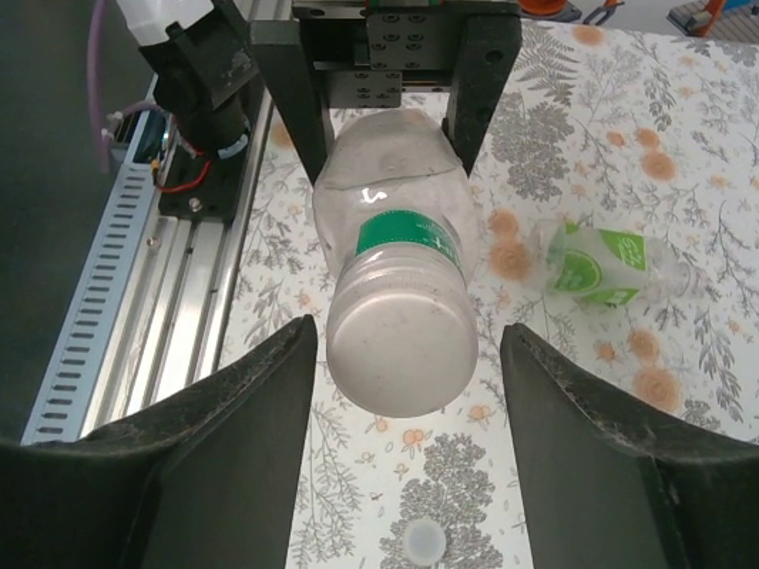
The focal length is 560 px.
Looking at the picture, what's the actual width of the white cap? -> 3.3 centimetres.
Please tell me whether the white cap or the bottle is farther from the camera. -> The white cap.
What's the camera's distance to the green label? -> 48.2 centimetres.
